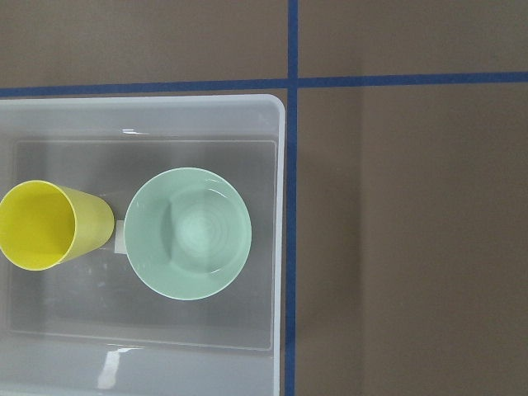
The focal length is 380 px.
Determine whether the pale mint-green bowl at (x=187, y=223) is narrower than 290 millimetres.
yes
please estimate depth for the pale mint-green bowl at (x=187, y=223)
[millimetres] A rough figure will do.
approx. 386 millimetres
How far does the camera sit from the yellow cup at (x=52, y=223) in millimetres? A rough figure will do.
approx. 362 millimetres
